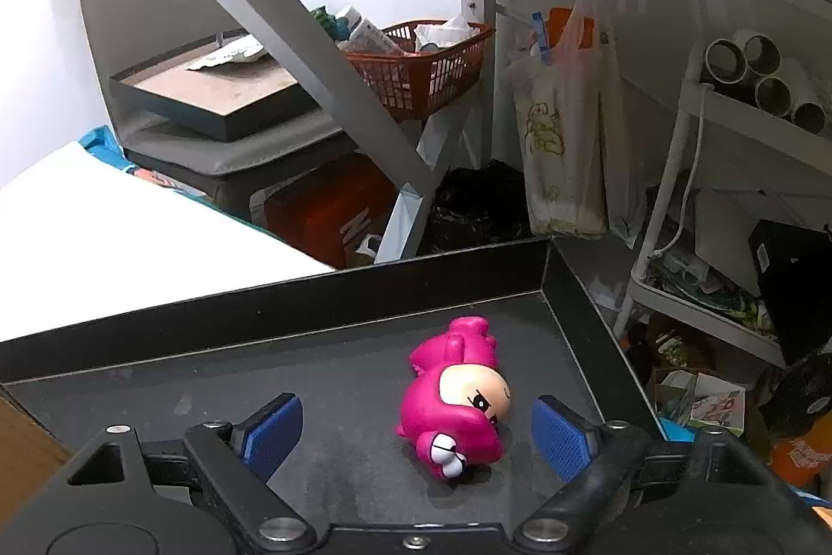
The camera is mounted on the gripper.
From the viewpoint of this photo, the black tray @ [334, 340] is 20.3 cm away.
The distance separating the magenta figurine @ [454, 407] and the red basket @ [414, 85] is roughly 37.8 cm.
The magenta figurine is approximately 3.5 cm in width.
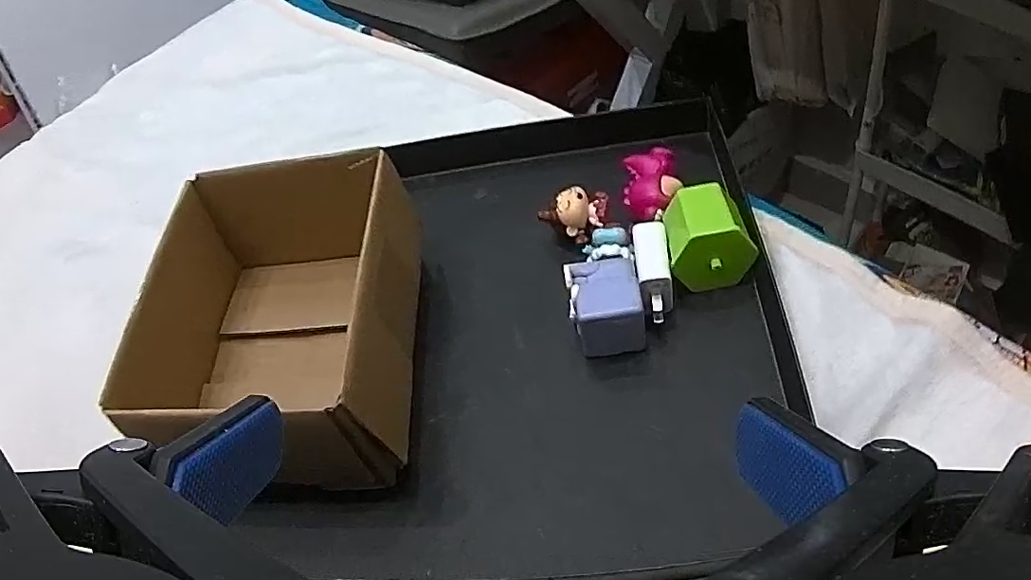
From the viewpoint of this photo, the cardboard box @ [283, 270] is 50.4 cm away.
The distance separating the black tray @ [557, 467] and the cardboard box @ [283, 270] is roughly 25.6 cm.
The toy @ [714, 253] is approximately 4.6 cm in width.
